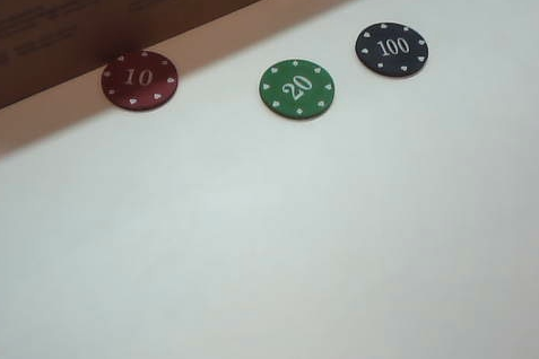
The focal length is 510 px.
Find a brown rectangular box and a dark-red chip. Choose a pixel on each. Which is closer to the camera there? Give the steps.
Brown rectangular box: pixel (49, 8), depth ≈ 22.6 cm
Dark-red chip: pixel (139, 80), depth ≈ 25.9 cm
Comparison: 22.6 < 25.9
Closer: brown rectangular box
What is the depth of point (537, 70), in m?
0.27
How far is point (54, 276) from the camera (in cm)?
20.9
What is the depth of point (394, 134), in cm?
25.0
